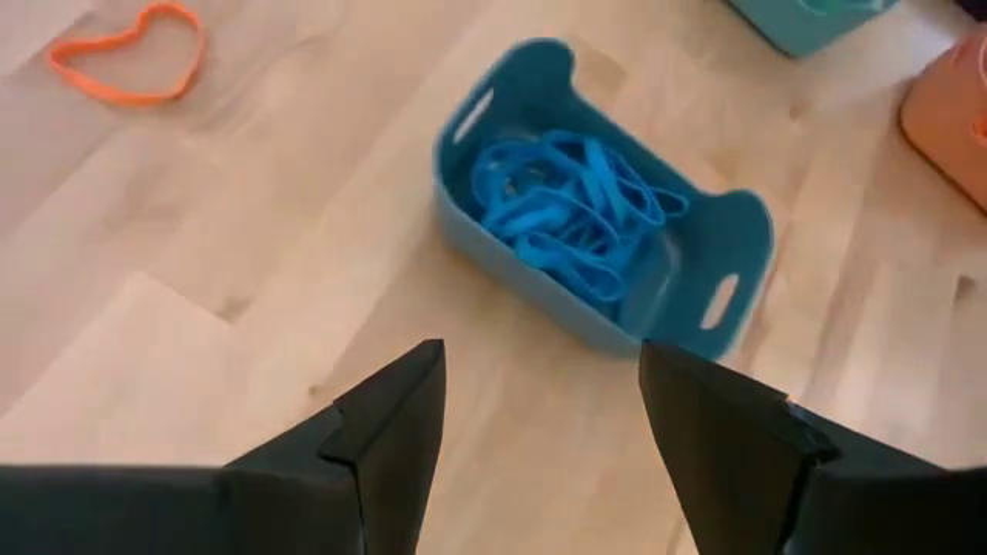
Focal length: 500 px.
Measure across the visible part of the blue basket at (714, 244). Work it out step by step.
True span ~ 15.8 cm
Opposite edges: (460, 106), (739, 327)
Span in pixels = sqrt((739 - 460)**2 + (327 - 106)**2) = 356 px
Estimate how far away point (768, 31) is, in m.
0.346
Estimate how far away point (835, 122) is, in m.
0.356
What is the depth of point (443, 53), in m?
0.281
